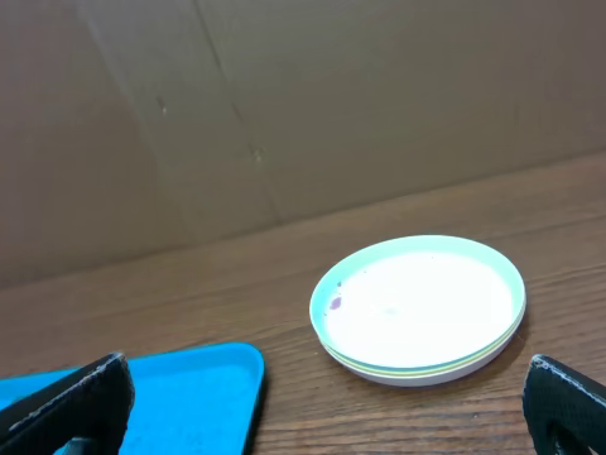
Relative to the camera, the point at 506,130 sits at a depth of 55.3 centimetres.
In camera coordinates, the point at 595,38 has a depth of 48.5 centimetres.
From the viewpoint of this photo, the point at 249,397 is 34.8 centimetres away.
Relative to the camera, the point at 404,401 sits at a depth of 29.7 centimetres.
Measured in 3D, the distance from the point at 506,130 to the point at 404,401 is 42.3 centimetres.
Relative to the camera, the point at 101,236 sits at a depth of 72.0 centimetres.
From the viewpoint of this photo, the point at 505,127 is 55.2 centimetres away.
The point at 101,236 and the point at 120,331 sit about 25.8 centimetres from each other.
